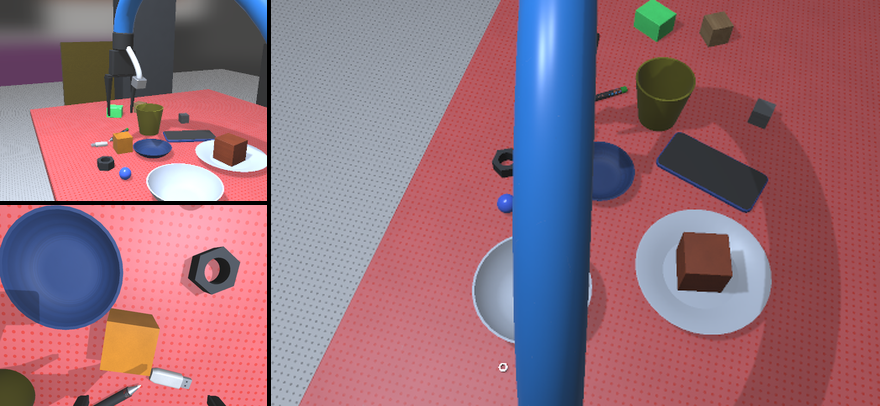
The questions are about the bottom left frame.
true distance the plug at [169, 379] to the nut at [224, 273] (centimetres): 12.5
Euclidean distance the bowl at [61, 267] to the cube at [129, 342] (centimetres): 9.8
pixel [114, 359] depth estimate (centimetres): 16.5
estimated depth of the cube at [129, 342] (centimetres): 16.3
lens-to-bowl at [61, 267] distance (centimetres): 18.5
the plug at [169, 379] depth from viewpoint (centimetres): 21.2
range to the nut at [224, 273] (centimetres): 18.7
